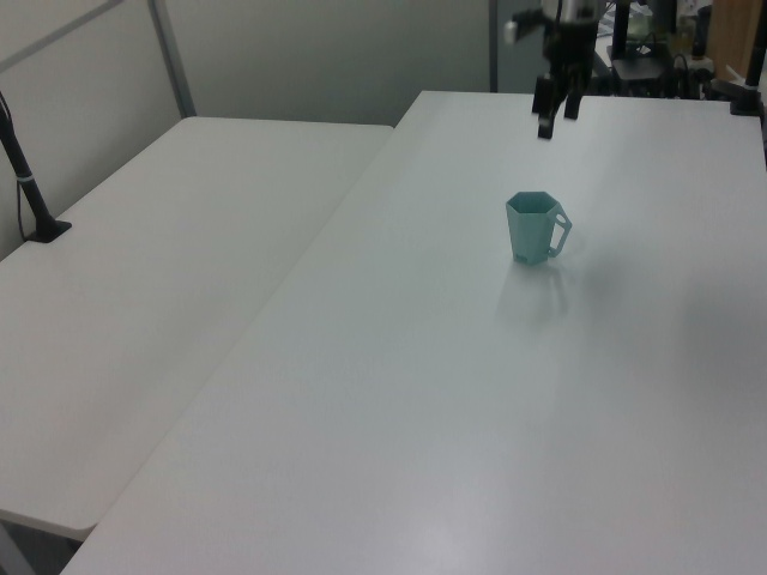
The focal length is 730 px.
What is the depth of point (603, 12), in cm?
102.6
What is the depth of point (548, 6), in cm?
102.9
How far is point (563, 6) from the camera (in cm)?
100.9
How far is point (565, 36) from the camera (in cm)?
103.7
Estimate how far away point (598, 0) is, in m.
1.00
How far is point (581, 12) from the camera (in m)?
1.01
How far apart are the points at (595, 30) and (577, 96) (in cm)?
13.0
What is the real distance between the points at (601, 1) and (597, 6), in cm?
0.8
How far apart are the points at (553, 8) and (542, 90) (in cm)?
11.1
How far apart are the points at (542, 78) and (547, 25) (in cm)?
8.2
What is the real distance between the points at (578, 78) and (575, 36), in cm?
8.3
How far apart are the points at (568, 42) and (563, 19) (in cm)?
3.4
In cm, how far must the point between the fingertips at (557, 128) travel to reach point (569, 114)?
4.5
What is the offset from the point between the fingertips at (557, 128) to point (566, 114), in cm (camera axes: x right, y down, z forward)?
2.0, -2.9, 2.8
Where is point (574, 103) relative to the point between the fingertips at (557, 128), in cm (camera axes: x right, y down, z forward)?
2.9, -4.2, 1.0
